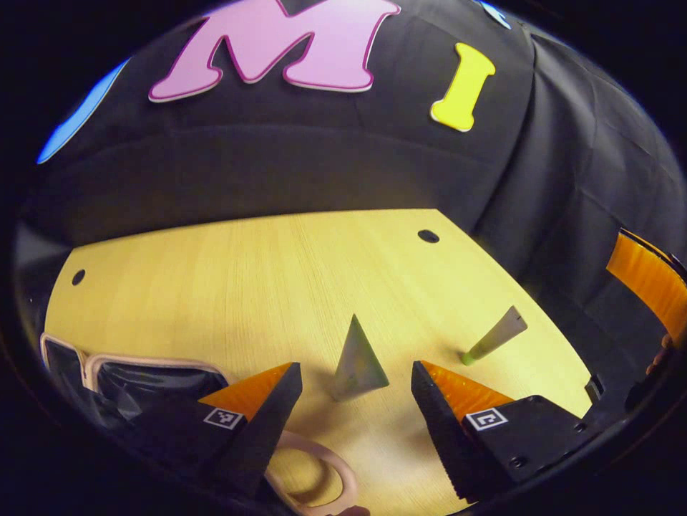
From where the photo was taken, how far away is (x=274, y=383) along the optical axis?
0.106 meters

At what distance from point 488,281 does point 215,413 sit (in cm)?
49.4

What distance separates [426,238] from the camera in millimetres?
492

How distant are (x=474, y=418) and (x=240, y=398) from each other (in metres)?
0.106

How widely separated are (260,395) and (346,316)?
8.89 inches

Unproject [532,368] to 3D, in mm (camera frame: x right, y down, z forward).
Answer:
(330, 222, 255)

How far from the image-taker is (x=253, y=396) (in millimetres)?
88

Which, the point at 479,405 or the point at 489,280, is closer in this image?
the point at 479,405

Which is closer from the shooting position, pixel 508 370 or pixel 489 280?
pixel 508 370

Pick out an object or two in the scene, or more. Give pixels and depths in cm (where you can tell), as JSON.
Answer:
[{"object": "suitcase", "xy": [115, 376]}, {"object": "wooden table", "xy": [244, 287]}, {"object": "pale grey-green tube", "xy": [358, 362]}, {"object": "green cap", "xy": [469, 360], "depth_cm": 25.7}]

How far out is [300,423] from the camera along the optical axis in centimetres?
18.3

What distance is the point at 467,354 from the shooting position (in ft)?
0.864

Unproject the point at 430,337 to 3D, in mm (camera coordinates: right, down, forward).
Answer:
(125, 132, 297)

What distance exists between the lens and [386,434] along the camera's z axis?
0.594 ft

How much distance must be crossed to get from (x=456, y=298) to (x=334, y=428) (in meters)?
0.303

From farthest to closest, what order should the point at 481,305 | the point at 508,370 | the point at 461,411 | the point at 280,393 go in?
the point at 481,305
the point at 508,370
the point at 280,393
the point at 461,411

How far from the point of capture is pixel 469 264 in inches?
17.26

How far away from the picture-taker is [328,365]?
249 mm
